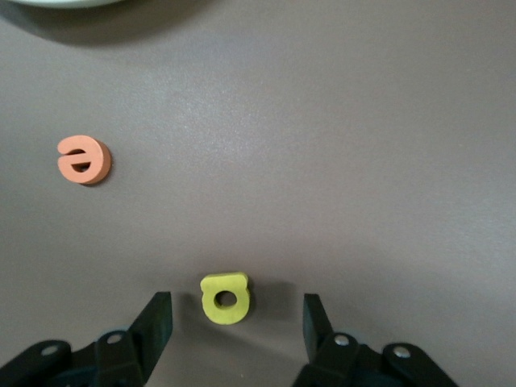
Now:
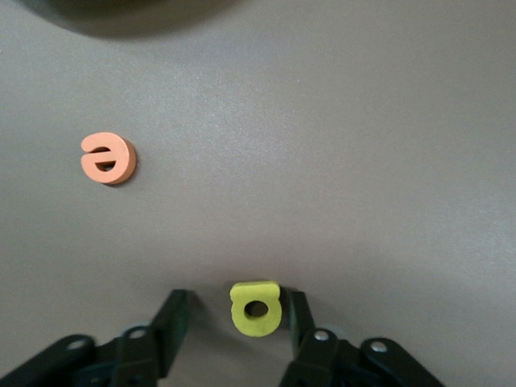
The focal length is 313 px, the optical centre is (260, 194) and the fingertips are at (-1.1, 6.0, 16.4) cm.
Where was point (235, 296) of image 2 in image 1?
[205, 286]
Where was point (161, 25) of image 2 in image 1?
[132, 32]
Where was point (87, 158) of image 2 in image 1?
[63, 160]
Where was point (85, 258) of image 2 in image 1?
[64, 254]
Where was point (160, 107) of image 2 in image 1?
[132, 110]
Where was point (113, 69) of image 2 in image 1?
[87, 75]
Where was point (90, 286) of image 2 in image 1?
[70, 282]
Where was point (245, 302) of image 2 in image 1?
[215, 293]
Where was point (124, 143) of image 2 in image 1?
[98, 145]
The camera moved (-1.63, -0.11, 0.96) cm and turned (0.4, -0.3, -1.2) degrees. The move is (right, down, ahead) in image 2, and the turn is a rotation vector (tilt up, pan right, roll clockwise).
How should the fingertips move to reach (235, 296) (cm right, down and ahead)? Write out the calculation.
In image 1: (205, 286)
Lens distortion: small
Corrected for the turn = (205, 286) rotated by (-0.4, 0.3, 1.2) degrees = (205, 287)
Shift in x = 205 - 235 = -30 px
Pixels from centre = 205 - 260 = -55 px
Depth = (focal length × move right - pixels from centre × move ahead) / shift = (313 × (-1.63) - (-55) × 0.96) / (-30) = (-510.19 - (-52.8)) / (-30) = -457.39 / (-30) = 15.2 cm
Right of the camera = (x - centre x) × depth / focal length = (235 - 260) × 15.2 / 313 = -1.2 cm
Down from the camera = (y - centre y) × depth / focal length = (296 - 194) × 15.2 / 313 = 5.0 cm
Offset = (right, down, depth) - fingertips = (-1.2, 5.0, 15.2) - (-1.1, 6.0, 16.4) = (-0.1, -1.0, -1.2) cm
Would the fingertips close on that exact spot? maybe
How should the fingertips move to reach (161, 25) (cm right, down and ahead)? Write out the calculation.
In image 1: (132, 32)
Lens distortion: small
Corrected for the turn = (132, 32) rotated by (-0.4, 0.3, 1.2) degrees = (138, 32)
Shift in x = 138 - 161 = -23 px
Pixels from centre = 138 - 260 = -122 px
Depth = (focal length × move right - pixels from centre × move ahead) / shift = (313 × (-1.63) - (-122) × 0.96) / (-23) = (-510.19 - (-117.12)) / (-23) = -393.07 / (-23) = 17.1 cm
Right of the camera ≈ -5.4 cm
Down from the camera ≈ -9.4 cm
Offset = (right, down, depth) - fingertips = (-5.4, -9.4, 17.1) - (-1.1, 6.0, 16.4) = (-4.3, -15.4, 0.7) cm
Would the fingertips close on that exact spot? no
